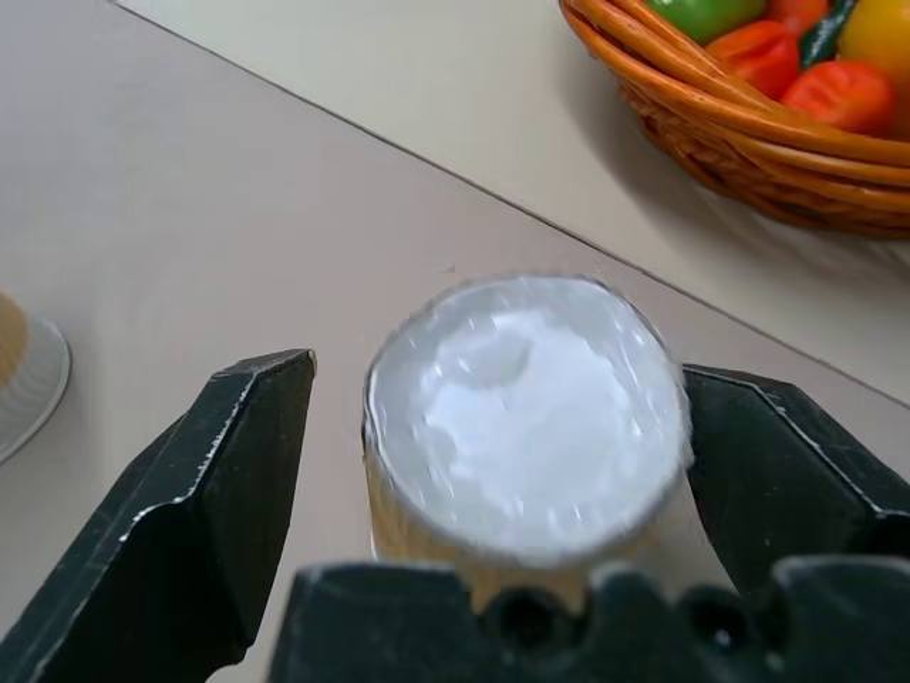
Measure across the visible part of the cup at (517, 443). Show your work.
Physical size ≈ 5.0 cm
Edges: (364, 445), (687, 441)
Apparent size = √((687 - 364)² + (445 - 441)²) = 323 px
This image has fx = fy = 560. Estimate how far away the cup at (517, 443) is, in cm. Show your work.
Depth = focal length · physical size / apparent size = 560 · 5.0 / 323 = 8.7 cm
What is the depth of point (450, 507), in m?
0.08
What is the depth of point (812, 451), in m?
0.07
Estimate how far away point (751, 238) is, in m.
0.22
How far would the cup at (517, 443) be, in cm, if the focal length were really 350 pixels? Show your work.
Depth = focal length · physical size / apparent size = 350 · 5.0 / 323 = 5.4 cm
